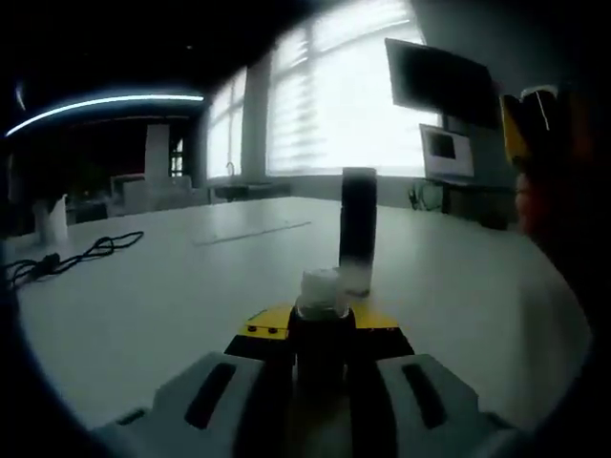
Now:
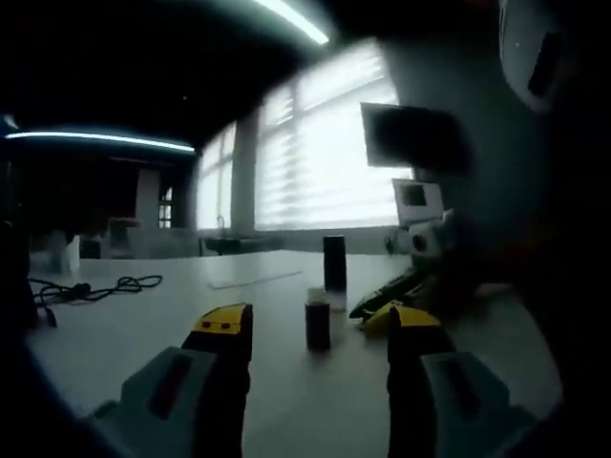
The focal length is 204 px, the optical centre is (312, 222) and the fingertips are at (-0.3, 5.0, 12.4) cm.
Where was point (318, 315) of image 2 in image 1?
[317, 325]
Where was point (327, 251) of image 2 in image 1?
[347, 200]
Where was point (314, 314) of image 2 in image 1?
[312, 324]
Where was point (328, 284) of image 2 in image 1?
[345, 252]
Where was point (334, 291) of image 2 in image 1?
[355, 261]
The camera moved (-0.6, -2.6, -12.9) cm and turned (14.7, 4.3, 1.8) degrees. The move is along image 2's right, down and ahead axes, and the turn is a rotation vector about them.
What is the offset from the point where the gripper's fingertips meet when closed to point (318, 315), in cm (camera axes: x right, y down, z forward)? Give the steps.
Same point in image 1: (317, 325)
Lens distortion: small
Without the rotation = (317, 325) rotated by (-14.7, -4.3, -1.8) degrees = (306, 402)
Disparity in y = 402 − 315 = 87 px
Pixels from centre = 402 − 222 = 180 px
Depth = (focal length × move down − pixels from centre × move ahead) / disparity = (204 × (-2.6) − 180 × (-12.9)) / 87 = (-530.4 − (-2322)) / 87 = 1791.6 / 87 = 20.6 cm
Right of the camera ≈ 0.6 cm
Down from the camera ≈ 10.2 cm
Offset = (right, down, depth) − fingertips = (0.6, 10.2, 20.6) − (-0.3, 5.0, 12.4) = (0.9, 5.2, 8.2) cm
Between the fingers? no
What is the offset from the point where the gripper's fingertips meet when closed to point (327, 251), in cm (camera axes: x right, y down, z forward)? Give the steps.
Same point in image 1: (347, 200)
Lens distortion: small
Without the rotation = (347, 200) rotated by (-14.7, -4.3, -1.8) degrees = (332, 252)
Disparity in x = 332 − 327 = 5 px, too small to triangulate
Depth ≈ 31.0 cm
Right of the camera ≈ 2.4 cm
Down from the camera ≈ 4.5 cm
Offset = (right, down, depth) − fingertips = (2.4, 4.5, 31.0) − (-0.3, 5.0, 12.4) = (2.7, -0.5, 18.6) cm
Between the fingers? no
